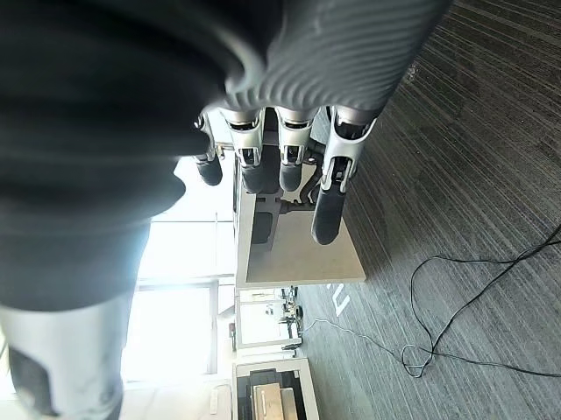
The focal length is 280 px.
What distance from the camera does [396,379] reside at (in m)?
1.272

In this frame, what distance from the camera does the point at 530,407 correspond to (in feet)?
2.291

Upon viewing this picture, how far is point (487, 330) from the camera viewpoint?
2.719 ft

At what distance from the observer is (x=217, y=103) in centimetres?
7.4

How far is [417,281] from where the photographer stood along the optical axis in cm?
112.5

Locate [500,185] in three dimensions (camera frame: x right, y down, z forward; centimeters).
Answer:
(66.1, -11.4, 78.7)

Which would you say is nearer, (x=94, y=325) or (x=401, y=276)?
(x=94, y=325)

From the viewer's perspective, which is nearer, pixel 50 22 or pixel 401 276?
pixel 50 22

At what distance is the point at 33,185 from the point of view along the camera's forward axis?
1.95 inches

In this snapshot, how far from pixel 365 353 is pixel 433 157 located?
3.588 ft

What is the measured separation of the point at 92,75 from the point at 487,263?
104.5 centimetres

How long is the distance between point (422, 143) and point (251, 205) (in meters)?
0.718

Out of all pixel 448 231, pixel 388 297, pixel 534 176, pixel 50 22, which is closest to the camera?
pixel 50 22

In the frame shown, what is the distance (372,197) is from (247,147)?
55.96 inches

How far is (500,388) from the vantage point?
30.87 inches

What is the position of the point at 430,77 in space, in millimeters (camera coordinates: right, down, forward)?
(613, -561, 1039)

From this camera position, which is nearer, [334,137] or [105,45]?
[105,45]

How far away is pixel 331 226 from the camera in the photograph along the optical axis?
14.6 cm

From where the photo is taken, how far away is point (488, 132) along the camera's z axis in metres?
0.819

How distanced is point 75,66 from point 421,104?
4.278ft

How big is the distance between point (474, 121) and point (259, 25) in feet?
3.503

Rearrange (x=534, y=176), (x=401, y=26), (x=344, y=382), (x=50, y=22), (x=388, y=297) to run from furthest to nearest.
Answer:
(x=344, y=382), (x=388, y=297), (x=534, y=176), (x=401, y=26), (x=50, y=22)

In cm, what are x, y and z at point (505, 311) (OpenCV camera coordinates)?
(66.8, 24.1, 77.7)
